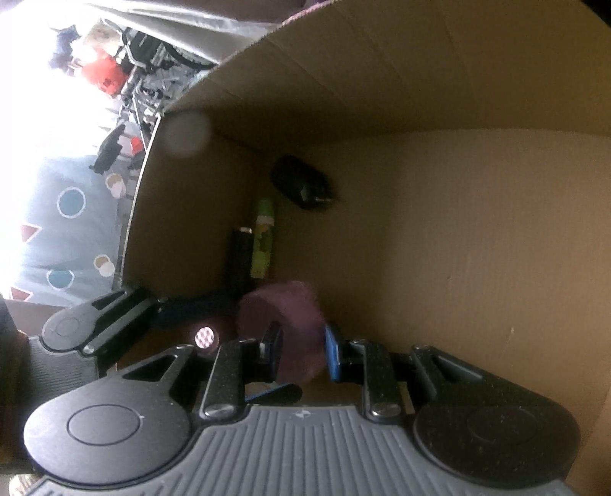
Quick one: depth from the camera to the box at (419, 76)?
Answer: approximately 0.117 m
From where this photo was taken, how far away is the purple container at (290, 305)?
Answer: approximately 0.146 m
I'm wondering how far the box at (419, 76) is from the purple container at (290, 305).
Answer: approximately 0.140 m
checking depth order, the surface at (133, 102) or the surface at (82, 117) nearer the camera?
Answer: the surface at (133, 102)
